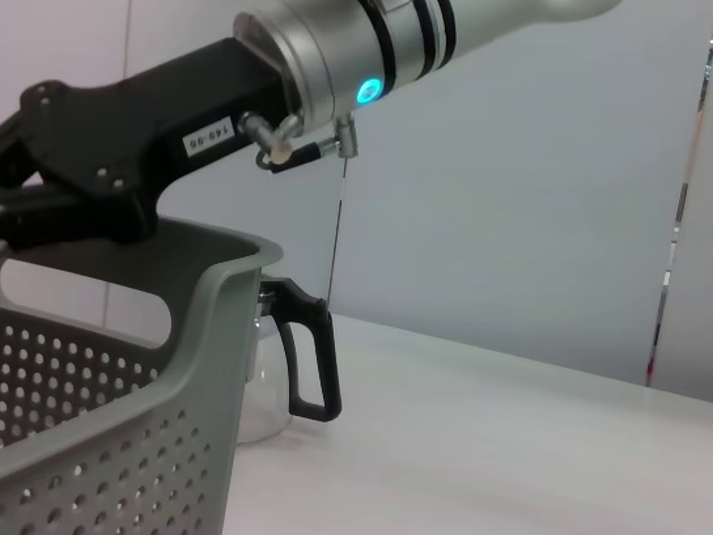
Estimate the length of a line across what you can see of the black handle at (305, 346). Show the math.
Physical size ≈ 11.5 cm
Edge pixels: (286, 279), (327, 422)
Apparent size = √((327 - 286)² + (422 - 279)²) = 149 px
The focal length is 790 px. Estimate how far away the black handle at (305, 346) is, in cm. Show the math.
Distance = focal length × physical size / apparent size = 790 × 11.5 / 149 = 61.0 cm
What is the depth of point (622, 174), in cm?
89.8
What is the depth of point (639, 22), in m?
0.88
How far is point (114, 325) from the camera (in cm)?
64.6
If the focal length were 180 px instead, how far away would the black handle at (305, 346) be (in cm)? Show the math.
Distance = focal length × physical size / apparent size = 180 × 11.5 / 149 = 13.9 cm
